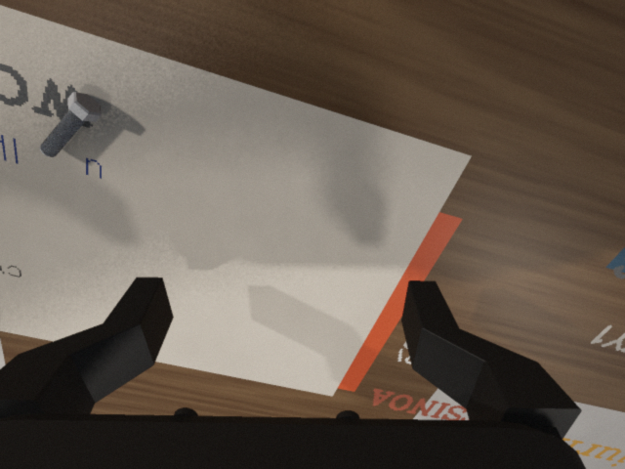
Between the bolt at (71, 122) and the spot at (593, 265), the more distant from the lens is the spot at (593, 265).
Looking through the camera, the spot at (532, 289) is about 158 millimeters away.
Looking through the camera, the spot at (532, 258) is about 149 millimeters away.
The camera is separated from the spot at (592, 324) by 169 millimeters.
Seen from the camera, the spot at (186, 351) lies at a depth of 181 millimeters.
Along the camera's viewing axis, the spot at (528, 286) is 157 millimeters out.
